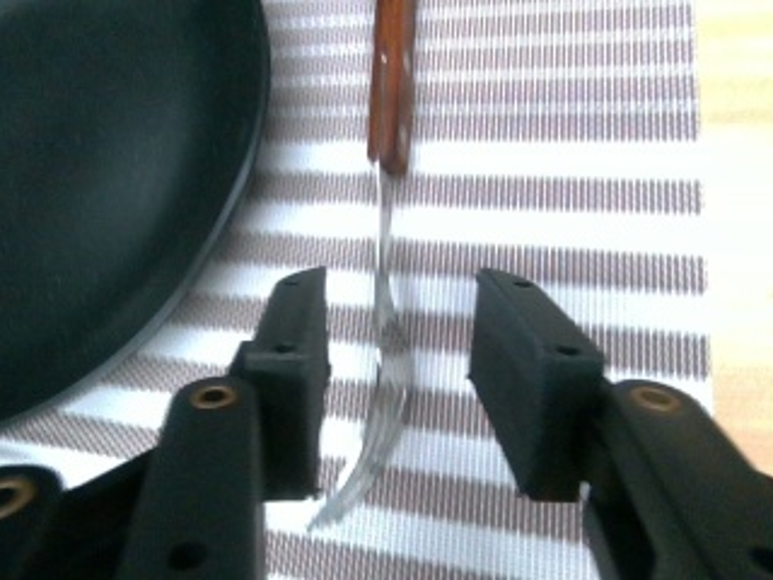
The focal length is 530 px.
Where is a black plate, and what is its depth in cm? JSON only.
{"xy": [54, 119], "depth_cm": 20.1}
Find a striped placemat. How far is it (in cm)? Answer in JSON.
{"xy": [547, 192], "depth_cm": 15.7}
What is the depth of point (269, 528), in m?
0.152
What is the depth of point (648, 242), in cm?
14.6
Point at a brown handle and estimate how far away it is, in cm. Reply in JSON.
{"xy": [390, 100], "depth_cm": 16.8}
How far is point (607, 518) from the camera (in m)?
0.069
